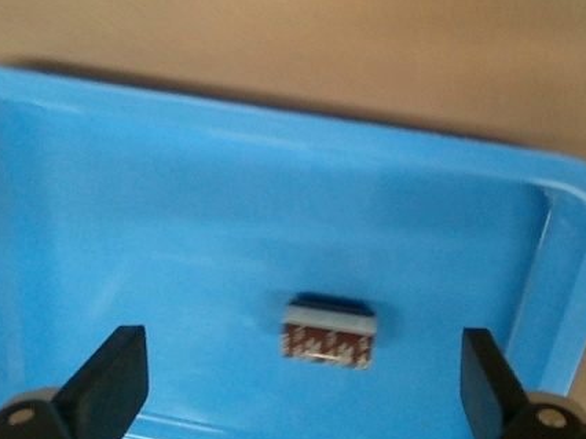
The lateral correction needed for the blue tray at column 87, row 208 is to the left.
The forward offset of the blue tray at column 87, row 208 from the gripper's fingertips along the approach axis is 4.7 in.
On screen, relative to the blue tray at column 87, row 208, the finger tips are lower.
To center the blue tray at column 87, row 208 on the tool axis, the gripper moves 4.8 in to the left and 0.9 in up.
